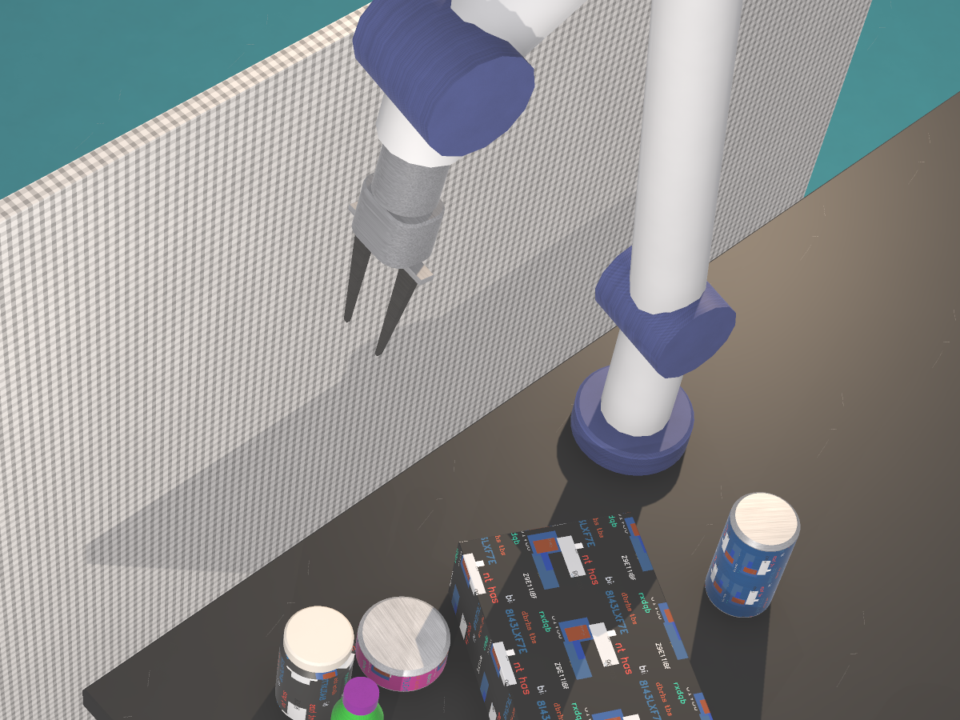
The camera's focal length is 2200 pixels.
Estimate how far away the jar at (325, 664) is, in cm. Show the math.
Actual size ≈ 6.4 cm
Endpoints: (278, 660), (352, 667)
Size in pixels = √((352 - 278)² + (667 - 660)²) = 74 px
Depth = focal length × actual size / size in pixels = 2200 × 6.4 / 74 = 190.3 cm
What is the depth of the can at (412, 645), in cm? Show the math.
Actual size ≈ 8.4 cm
Endpoints: (356, 634), (447, 653)
Size in pixels = √((447 - 356)² + (653 - 634)²) = 93 px
Depth = focal length × actual size / size in pixels = 2200 × 8.4 / 93 = 198.7 cm
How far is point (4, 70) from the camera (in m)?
3.314
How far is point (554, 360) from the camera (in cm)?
281.8
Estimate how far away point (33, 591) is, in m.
2.231
